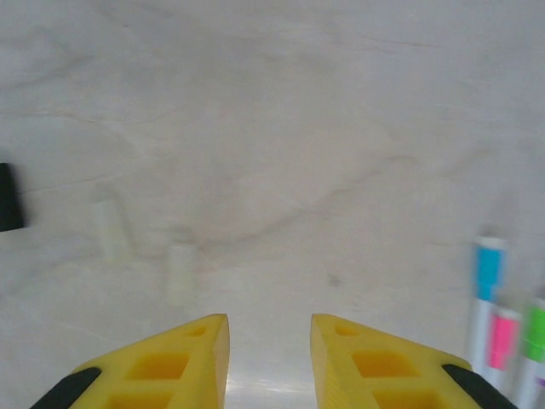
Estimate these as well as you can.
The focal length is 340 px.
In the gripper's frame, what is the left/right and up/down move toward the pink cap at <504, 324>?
Right 156 mm, down 94 mm.
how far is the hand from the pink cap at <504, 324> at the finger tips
206 mm.
